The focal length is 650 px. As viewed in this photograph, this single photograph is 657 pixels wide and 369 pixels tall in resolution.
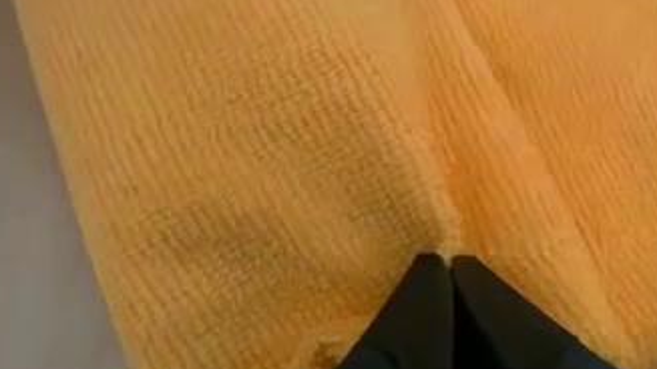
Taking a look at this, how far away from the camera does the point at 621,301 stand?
0.369ft

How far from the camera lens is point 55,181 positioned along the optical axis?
13.6 centimetres

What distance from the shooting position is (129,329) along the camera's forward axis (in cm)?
11.2

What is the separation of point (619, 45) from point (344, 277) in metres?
0.082

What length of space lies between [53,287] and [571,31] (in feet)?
0.387

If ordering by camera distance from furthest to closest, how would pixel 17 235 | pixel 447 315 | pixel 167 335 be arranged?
1. pixel 17 235
2. pixel 167 335
3. pixel 447 315

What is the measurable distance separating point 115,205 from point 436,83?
6.3cm

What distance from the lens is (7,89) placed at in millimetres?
144

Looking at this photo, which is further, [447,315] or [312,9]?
[312,9]

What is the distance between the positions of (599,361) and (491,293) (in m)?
0.021

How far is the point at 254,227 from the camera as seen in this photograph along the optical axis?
11.4 cm

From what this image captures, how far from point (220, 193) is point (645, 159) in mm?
84

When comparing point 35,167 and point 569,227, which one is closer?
point 569,227

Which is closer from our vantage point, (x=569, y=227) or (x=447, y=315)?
(x=447, y=315)

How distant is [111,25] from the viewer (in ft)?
0.438

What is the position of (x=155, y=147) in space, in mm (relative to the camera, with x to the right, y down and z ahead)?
(-31, -7, 122)

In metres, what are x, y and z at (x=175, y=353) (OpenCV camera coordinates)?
(-0.024, 0.028, 0.109)

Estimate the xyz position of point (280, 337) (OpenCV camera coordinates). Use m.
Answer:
(-0.008, 0.025, 0.109)

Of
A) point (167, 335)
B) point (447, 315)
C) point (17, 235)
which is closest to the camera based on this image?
point (447, 315)

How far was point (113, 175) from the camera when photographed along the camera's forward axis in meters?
0.122

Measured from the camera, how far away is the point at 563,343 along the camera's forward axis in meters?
0.071

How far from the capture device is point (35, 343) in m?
0.123

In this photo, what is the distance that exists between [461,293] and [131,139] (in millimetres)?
69
